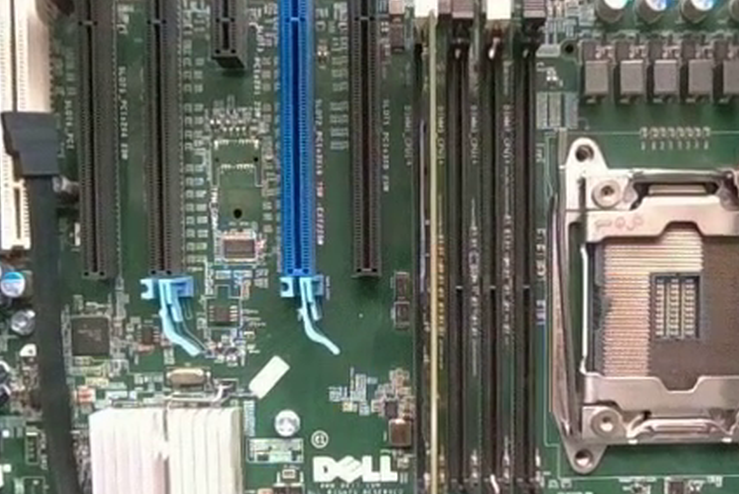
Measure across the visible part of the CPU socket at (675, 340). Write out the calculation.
Physical size ≈ 8.4 cm
Endpoints: (672, 170), (677, 442)
Size in the image = √((677 - 672)² + (442 - 170)²) = 272 px
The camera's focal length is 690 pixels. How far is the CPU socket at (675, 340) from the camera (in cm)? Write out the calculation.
Depth = focal length · physical size / size in the image = 690 · 8.4 / 272 = 21.3 cm
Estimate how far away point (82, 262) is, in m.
0.20
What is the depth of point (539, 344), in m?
0.21
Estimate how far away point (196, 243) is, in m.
0.21
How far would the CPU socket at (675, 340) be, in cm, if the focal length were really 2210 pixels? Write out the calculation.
Depth = focal length · physical size / size in the image = 2210 · 8.4 / 272 = 68.2 cm
